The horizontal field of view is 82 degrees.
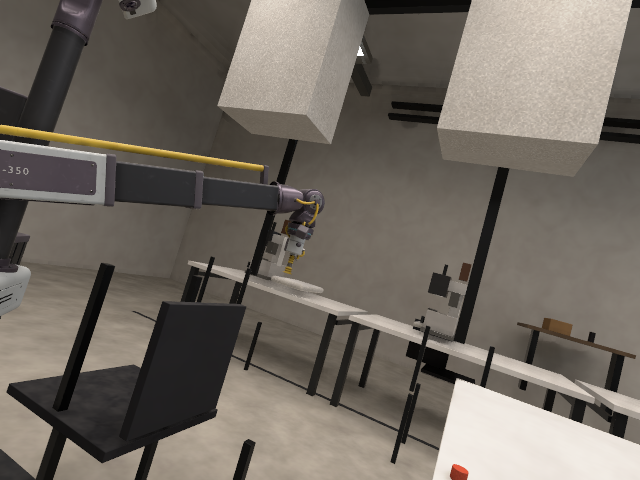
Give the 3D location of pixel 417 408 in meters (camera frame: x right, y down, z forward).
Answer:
(0.948, 1.638, 3.578)

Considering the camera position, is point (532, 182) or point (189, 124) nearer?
point (532, 182)

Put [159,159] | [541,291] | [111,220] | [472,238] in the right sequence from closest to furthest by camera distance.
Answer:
1. [541,291]
2. [472,238]
3. [111,220]
4. [159,159]

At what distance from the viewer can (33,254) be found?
508.6 cm

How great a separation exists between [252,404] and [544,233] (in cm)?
451.1

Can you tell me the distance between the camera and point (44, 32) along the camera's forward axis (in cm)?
461.8

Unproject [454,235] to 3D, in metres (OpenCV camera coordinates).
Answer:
(2.007, -0.067, 5.493)

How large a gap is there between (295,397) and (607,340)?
4121 mm

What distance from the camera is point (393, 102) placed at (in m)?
5.98

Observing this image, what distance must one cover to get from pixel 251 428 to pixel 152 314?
2.50 m

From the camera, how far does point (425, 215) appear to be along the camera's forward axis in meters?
5.71

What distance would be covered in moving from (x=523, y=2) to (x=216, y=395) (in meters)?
2.89

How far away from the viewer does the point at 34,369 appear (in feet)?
7.10

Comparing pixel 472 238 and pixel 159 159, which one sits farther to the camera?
pixel 159 159

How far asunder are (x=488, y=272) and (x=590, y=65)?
11.469 feet

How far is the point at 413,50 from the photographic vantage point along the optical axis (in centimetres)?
527.1

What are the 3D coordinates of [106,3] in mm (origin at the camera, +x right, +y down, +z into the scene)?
(-3007, -3331, 5184)

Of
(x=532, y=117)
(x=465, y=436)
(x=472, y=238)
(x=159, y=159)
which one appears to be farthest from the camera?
(x=159, y=159)

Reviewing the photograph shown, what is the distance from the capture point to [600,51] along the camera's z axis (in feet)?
7.10

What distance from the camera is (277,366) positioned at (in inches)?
142.26

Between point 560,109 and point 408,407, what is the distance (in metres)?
2.03

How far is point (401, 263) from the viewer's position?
5714 millimetres

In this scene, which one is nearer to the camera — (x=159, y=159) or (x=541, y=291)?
(x=541, y=291)
